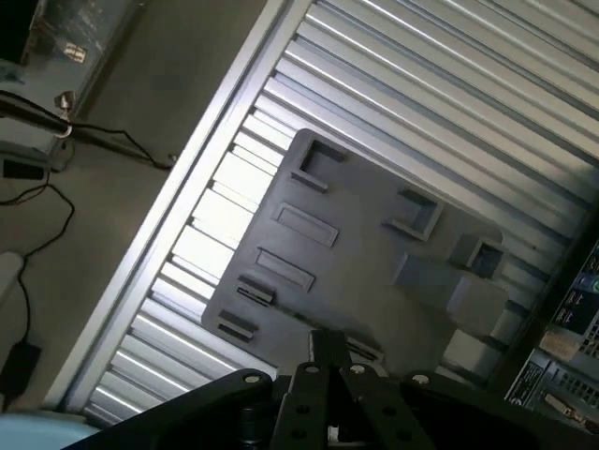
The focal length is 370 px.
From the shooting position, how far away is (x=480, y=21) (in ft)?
1.147

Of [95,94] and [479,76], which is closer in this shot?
[479,76]

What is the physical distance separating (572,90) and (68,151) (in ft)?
4.342

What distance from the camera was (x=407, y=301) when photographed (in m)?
0.343

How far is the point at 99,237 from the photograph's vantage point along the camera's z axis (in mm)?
1207

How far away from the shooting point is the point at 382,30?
34.9 cm

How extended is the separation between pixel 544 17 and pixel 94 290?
131.3cm

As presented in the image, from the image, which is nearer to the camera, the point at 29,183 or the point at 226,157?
the point at 226,157

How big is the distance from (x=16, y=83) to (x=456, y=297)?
1271 mm

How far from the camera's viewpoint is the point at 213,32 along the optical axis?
1.175 metres

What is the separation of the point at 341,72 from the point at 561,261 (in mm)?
274

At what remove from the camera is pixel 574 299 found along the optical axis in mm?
321

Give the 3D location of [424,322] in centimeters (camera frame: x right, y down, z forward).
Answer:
(11.8, 8.8, 34.4)

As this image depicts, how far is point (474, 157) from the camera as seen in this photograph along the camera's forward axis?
13.72 inches

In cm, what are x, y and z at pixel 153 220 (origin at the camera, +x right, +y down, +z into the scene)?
(-13.7, -0.8, 34.6)

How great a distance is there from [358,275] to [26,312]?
4.321ft

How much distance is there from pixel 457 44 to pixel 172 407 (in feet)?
1.270

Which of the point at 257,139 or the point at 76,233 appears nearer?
the point at 257,139

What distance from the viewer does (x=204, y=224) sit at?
1.150 ft

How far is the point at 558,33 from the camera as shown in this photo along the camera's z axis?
35.0cm

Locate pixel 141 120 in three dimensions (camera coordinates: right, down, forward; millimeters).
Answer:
(-507, -351, 1183)
